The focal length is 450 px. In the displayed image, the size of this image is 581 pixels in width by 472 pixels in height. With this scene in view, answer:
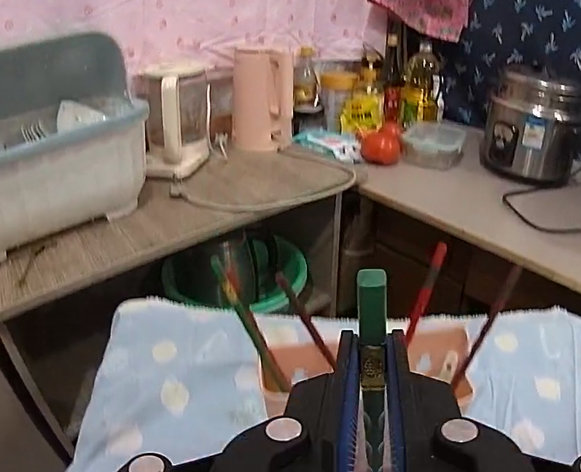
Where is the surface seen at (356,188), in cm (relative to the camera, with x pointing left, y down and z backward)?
(-14.4, -10.5, -98.0)

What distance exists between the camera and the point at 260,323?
2.004 ft

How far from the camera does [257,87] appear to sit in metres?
0.990

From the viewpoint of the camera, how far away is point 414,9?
122.6 cm

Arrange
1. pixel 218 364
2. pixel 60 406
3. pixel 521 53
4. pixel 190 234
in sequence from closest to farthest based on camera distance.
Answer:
pixel 218 364 → pixel 190 234 → pixel 60 406 → pixel 521 53

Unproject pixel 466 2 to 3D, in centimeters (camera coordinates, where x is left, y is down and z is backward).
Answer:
(-51.0, -71.7, -115.6)

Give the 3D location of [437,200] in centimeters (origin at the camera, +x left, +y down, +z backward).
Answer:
(-30.7, -7.5, -90.4)

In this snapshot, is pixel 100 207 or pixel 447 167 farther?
pixel 447 167

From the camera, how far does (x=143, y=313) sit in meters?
0.613

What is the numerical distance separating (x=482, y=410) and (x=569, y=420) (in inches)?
4.40

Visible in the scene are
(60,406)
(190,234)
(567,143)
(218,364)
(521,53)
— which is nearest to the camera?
(218,364)

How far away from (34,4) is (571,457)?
1138 millimetres

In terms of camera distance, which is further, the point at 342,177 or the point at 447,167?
the point at 447,167

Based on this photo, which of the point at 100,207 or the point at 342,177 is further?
the point at 342,177

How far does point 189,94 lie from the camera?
90.0 centimetres

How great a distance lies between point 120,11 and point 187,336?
2.238ft

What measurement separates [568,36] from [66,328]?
1.523 metres

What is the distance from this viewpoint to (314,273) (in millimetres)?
1154

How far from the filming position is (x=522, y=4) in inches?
41.37

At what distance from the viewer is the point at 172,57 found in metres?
0.966

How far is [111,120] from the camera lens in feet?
2.178

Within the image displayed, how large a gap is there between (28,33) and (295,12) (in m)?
0.718

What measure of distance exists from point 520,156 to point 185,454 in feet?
3.081
